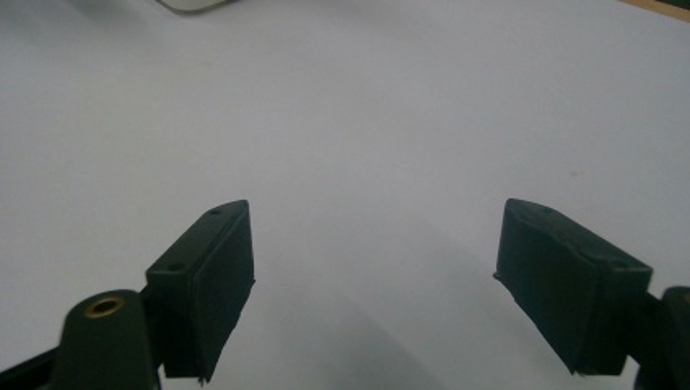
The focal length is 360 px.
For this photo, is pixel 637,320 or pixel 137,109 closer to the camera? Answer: pixel 637,320
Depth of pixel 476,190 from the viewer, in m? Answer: 0.183
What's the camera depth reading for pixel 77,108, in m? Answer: 0.217
